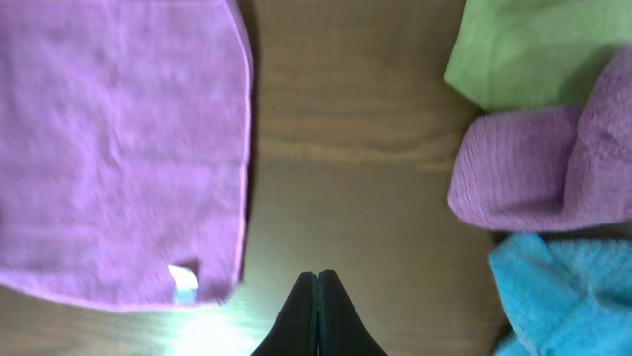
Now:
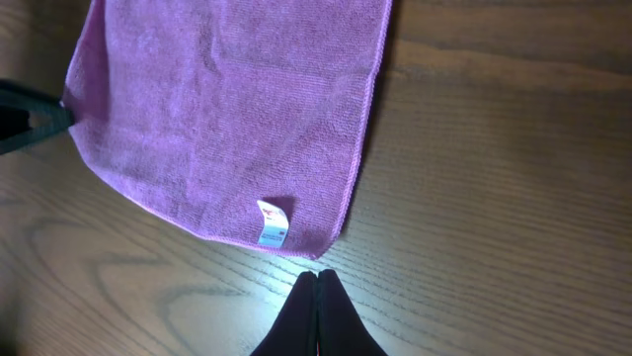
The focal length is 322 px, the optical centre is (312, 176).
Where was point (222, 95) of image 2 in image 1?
[125, 187]
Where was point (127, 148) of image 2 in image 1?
[26, 245]
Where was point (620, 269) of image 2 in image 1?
[405, 263]
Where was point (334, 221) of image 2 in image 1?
[232, 272]
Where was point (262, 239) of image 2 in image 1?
[177, 298]
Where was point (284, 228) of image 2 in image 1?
[195, 285]
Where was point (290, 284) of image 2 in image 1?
[205, 330]
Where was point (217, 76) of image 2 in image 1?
[119, 172]
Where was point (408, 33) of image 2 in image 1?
[264, 133]
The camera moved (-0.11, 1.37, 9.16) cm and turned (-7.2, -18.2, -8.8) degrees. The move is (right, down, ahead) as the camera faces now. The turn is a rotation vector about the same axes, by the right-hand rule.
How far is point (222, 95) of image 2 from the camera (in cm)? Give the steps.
Match in image 1: (125, 187)
Lens distortion: small
Without the rotation = (125, 187) rotated by (7.2, 18.2, 8.8) degrees = (246, 129)
Disparity in y = 129 − 95 = 34 px
Pixels from centre = 129 − 176 = -47 px
Depth = (focal length × move down − pixels from centre × move ahead) / disparity = (322 × 1.37 − (-47) × 9.16) / 34 = (441.14 − (-430.52)) / 34 = 871.66 / 34 = 25.6 cm
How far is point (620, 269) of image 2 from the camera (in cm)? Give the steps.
Match in image 1: (405, 263)
Lens distortion: small
Without the rotation = (405, 263) rotated by (7.2, 18.2, 8.8) degrees = (512, 253)
Disparity in x = 512 − 620 = -108 px
Pixels from centre = 512 − 312 = 200 px
Depth = (focal length × move right − pixels from centre × move ahead) / disparity = (322 × (-0.11) − 200 × 9.16) / (-108) = (-35.42 − 1832) / (-108) = -1867.42 / (-108) = 17.3 cm
